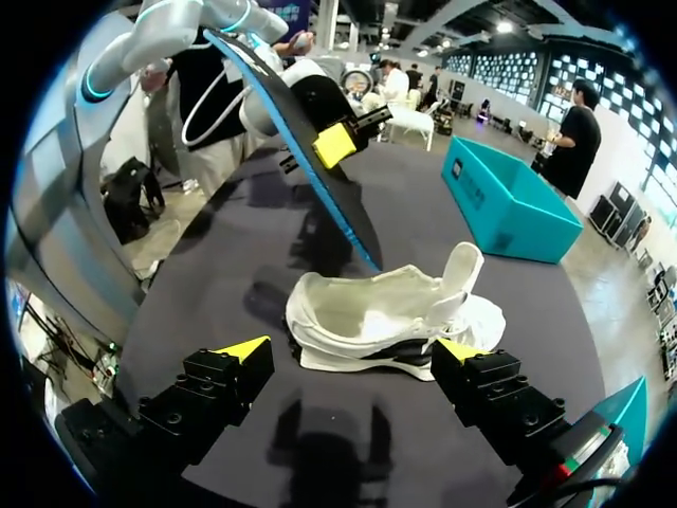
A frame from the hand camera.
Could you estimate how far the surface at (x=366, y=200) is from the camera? Around 495 mm.
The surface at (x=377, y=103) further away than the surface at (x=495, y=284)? Yes.
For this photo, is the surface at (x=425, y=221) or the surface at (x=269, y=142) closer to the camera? The surface at (x=425, y=221).
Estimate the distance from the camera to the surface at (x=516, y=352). Around 269 mm.
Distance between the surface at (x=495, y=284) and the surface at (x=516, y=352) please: Around 142 mm.
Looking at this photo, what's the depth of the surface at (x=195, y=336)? Around 249 mm.
